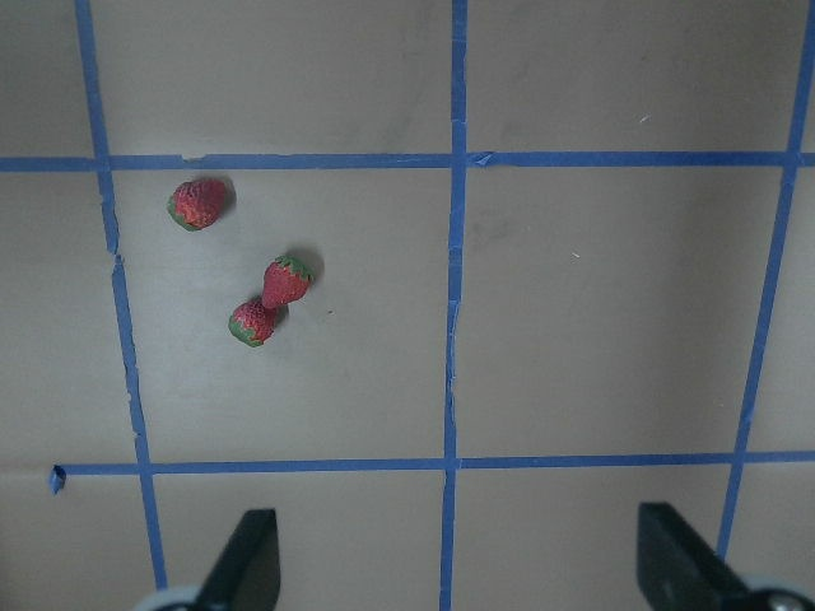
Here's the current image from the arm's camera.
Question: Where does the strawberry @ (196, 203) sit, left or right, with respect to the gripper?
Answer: Left.

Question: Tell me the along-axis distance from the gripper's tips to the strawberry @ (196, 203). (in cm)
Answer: 23.5 centimetres.

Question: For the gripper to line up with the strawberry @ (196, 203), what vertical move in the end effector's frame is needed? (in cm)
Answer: Up by 10.2 centimetres.

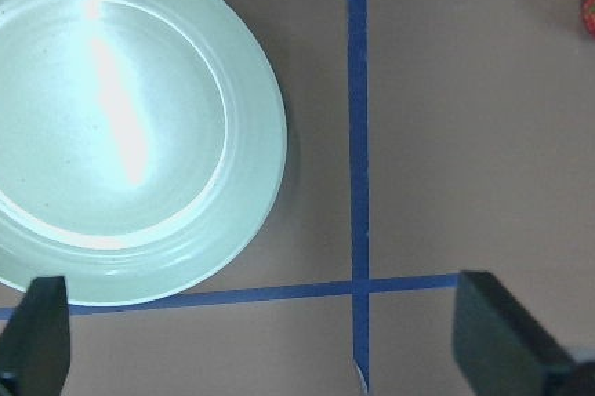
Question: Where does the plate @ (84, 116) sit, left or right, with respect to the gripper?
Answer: Left.

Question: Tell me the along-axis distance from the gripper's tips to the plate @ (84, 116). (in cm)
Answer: 17.7 centimetres.

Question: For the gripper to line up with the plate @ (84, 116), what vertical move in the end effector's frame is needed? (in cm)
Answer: Up by 1.0 centimetres.

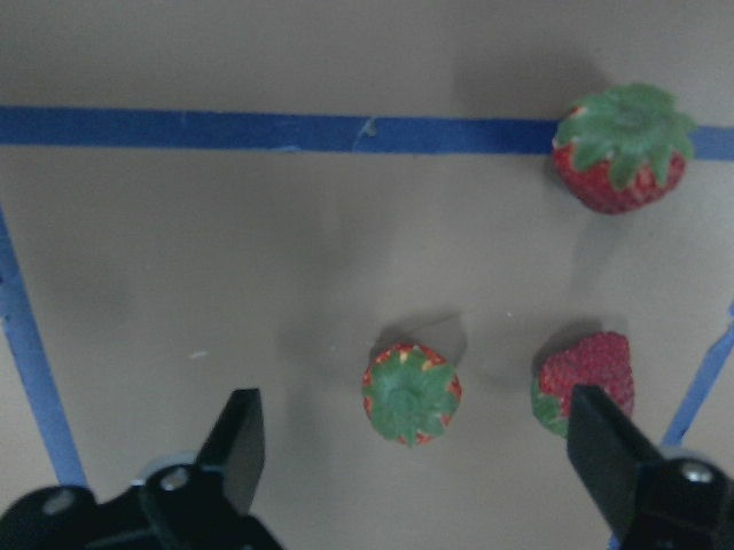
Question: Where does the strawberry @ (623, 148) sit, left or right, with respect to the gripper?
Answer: Right.

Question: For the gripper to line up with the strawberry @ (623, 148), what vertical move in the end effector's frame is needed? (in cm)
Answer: Up by 7.3 centimetres.

